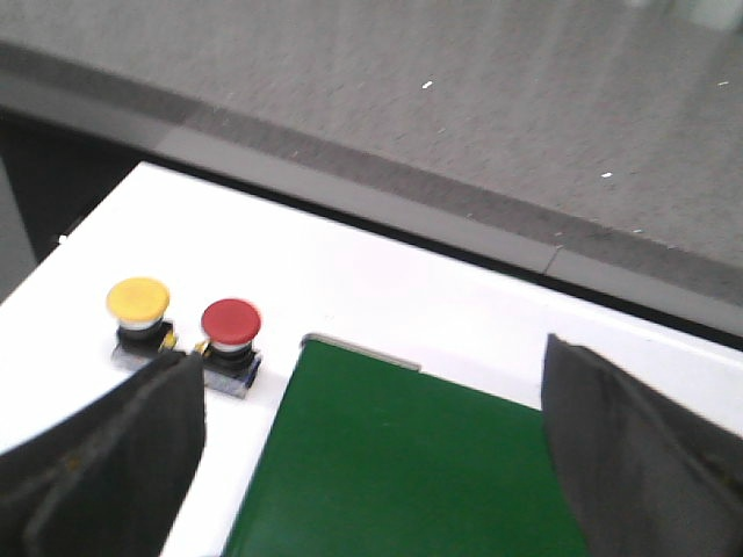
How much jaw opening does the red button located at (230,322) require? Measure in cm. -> 3.7 centimeters
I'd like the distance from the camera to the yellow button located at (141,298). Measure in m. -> 0.369 meters
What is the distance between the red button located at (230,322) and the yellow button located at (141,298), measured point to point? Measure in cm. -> 5.9 centimeters
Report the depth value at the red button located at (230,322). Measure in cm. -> 37.0 centimeters
